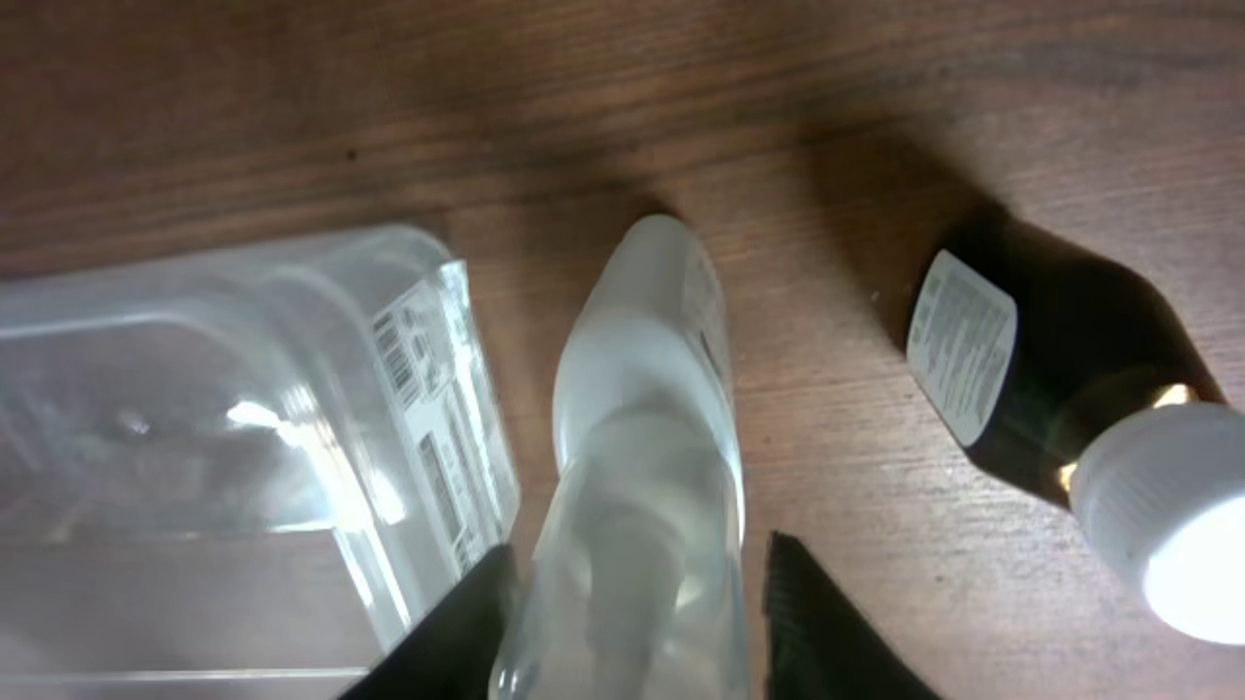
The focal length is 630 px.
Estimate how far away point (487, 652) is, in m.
0.07
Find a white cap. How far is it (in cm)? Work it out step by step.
Pixel: (1160, 469)
Endpoints: (1158, 409), (1158, 615)
Apparent span = 615 - 409 = 206 px
True span ≈ 3.0 cm
Depth = focal length * true span / apparent span = 630 * 3.0 / 206 = 9.2 cm
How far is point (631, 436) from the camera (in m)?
0.12
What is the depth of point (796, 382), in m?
0.20
